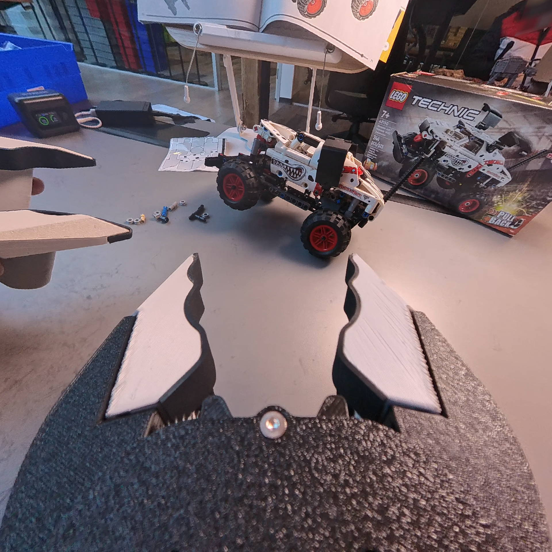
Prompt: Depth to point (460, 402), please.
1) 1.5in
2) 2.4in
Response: 2) 2.4in

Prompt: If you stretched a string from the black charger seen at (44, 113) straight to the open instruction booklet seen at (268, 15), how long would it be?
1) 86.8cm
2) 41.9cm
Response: 2) 41.9cm

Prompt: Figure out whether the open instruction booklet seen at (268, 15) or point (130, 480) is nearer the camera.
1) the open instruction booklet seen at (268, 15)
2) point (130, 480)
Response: 2) point (130, 480)

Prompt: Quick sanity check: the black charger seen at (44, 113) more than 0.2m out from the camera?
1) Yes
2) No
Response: 1) Yes

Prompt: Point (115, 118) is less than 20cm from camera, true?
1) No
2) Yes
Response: 1) No

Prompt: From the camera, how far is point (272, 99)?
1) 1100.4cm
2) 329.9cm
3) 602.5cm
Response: 2) 329.9cm

